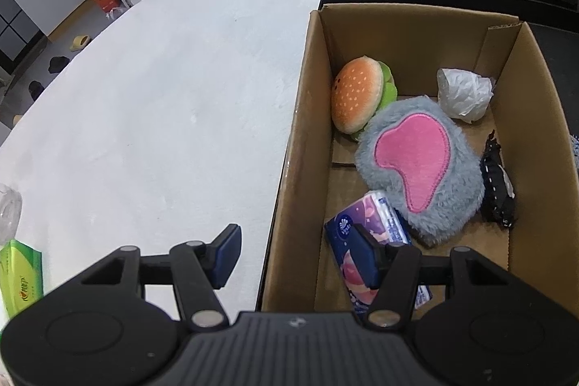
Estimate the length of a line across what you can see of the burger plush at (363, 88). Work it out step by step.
Physical span ≈ 5.8 cm
Edges: (333, 121), (386, 65)
Apparent span = sqrt((386 - 333)^2 + (121 - 65)^2) = 77 px
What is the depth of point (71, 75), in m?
0.464
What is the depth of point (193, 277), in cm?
7.7
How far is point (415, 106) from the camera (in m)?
0.163
